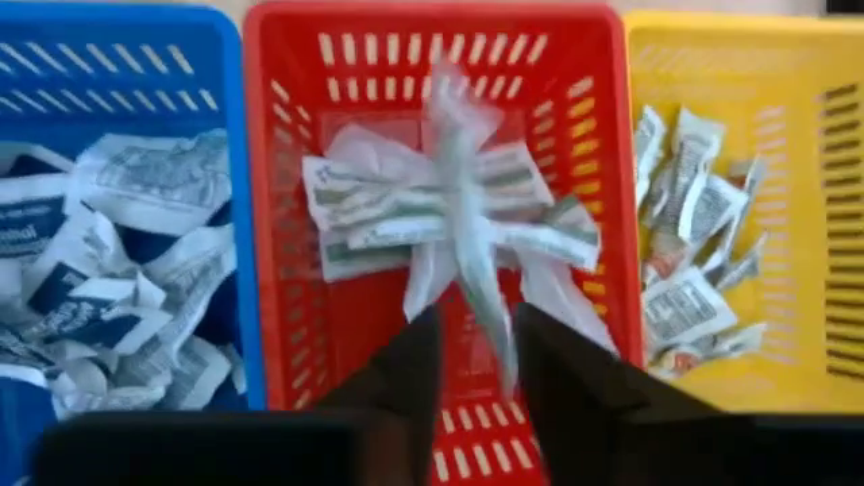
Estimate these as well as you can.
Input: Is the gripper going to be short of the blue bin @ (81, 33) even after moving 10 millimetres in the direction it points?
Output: yep
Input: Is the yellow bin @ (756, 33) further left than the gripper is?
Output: nope
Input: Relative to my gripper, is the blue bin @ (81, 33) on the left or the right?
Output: left
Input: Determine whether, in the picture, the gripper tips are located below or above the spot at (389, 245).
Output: below
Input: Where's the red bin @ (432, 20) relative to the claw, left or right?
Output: left
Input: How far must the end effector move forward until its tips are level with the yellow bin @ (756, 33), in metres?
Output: 0.068 metres
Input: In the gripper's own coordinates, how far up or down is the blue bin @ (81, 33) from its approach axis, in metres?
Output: 0.068 metres up
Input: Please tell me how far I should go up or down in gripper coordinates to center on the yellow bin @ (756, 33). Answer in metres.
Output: 0.072 metres up
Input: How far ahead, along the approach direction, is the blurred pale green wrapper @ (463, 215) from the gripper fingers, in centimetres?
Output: 4.4 centimetres
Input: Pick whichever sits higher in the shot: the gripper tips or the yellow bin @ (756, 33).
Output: the yellow bin @ (756, 33)
